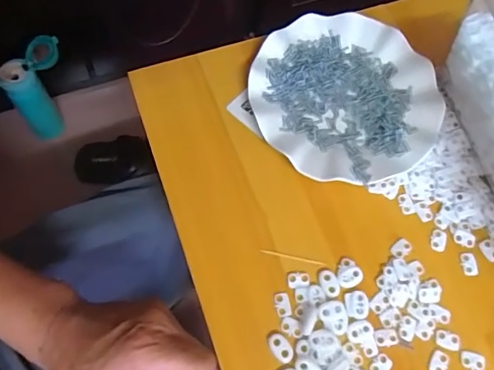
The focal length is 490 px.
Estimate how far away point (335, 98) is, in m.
0.470
